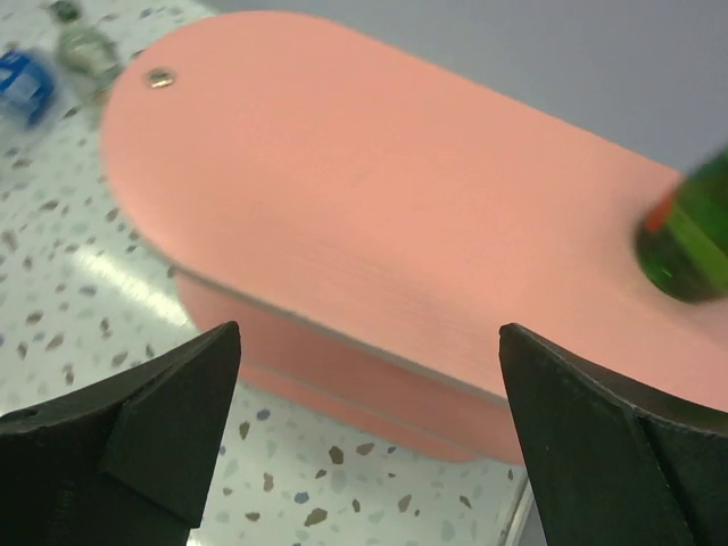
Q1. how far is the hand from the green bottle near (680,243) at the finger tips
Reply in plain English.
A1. The straight-line distance between the gripper tips and the green bottle near (680,243) is 17.3 centimeters.

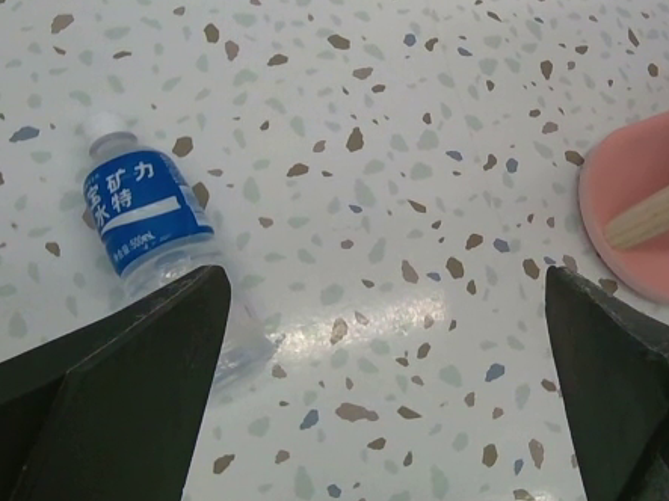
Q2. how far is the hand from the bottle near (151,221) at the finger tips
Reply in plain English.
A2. The straight-line distance between the gripper tips and the bottle near (151,221) is 27.6 centimeters.

